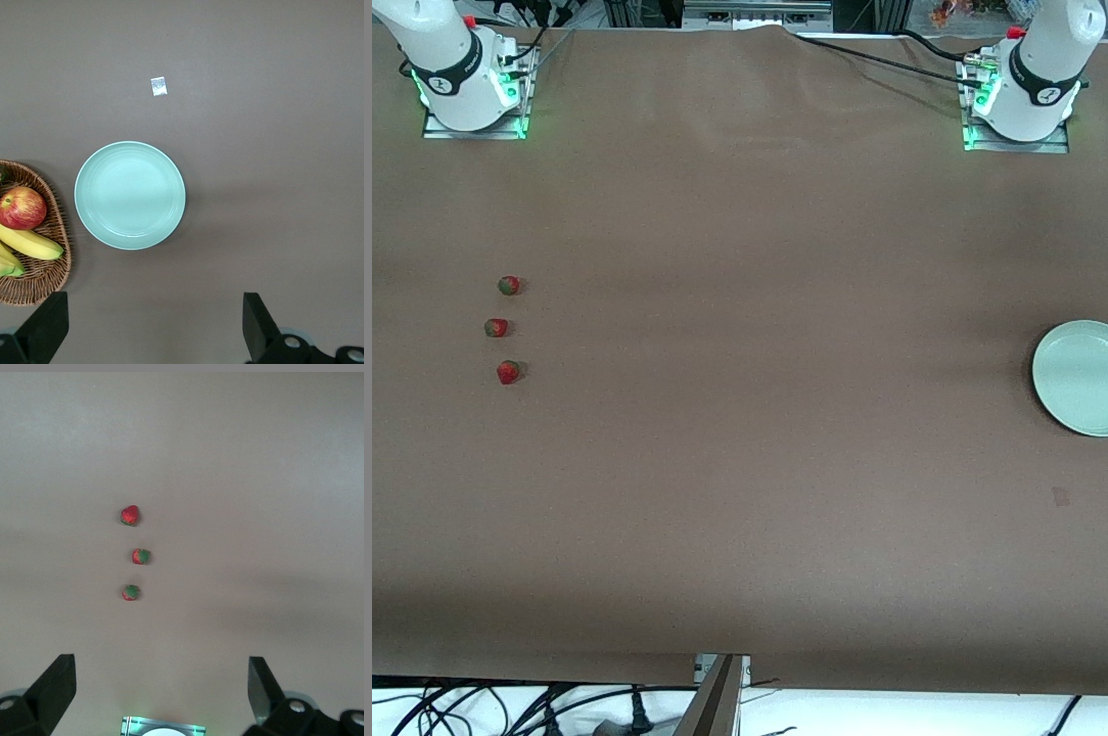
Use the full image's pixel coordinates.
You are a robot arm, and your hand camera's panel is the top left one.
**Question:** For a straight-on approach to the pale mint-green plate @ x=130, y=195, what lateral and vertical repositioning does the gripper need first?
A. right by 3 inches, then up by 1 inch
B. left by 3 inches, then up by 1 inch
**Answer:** B. left by 3 inches, then up by 1 inch

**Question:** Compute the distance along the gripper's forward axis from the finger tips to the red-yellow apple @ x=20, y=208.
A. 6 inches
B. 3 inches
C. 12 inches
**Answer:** C. 12 inches

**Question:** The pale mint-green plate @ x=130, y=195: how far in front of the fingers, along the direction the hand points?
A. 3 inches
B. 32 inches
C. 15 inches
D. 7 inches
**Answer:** C. 15 inches

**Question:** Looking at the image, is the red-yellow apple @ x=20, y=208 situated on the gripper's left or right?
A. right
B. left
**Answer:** B. left

